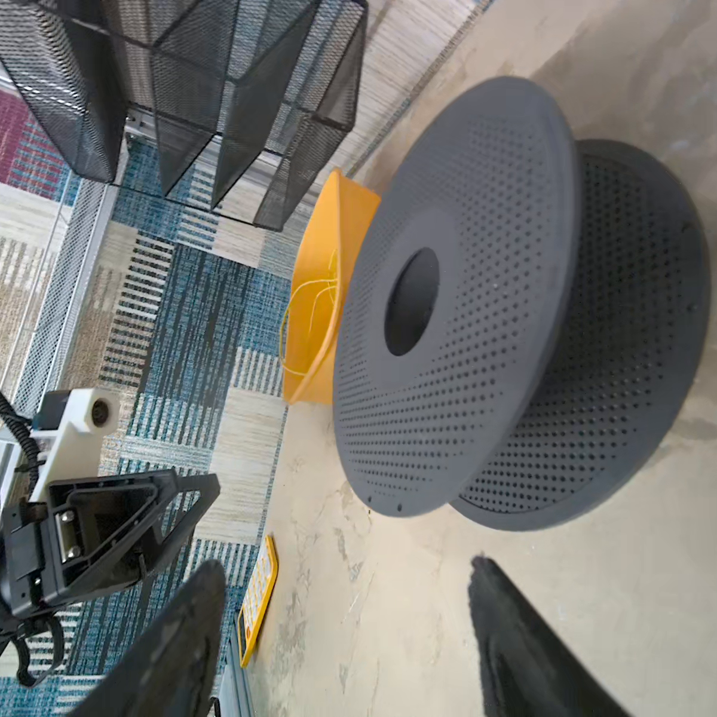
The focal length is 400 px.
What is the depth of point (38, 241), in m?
0.641
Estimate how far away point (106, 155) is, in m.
0.514
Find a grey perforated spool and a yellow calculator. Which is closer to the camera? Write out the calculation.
Grey perforated spool: pixel (495, 324), depth ≈ 14.1 cm
Yellow calculator: pixel (259, 596), depth ≈ 55.8 cm
Compare the depths: 14.1 < 55.8
Closer to the camera: grey perforated spool
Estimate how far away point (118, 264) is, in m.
0.678
